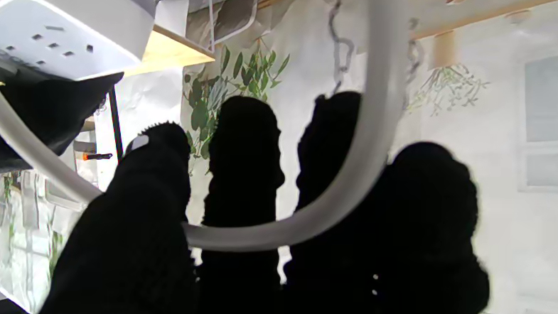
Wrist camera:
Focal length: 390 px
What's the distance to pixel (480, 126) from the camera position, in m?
0.512 m
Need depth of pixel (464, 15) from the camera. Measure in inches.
21.6 in
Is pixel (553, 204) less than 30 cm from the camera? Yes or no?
no
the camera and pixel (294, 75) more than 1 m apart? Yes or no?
no
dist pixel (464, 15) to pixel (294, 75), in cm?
29.9 cm
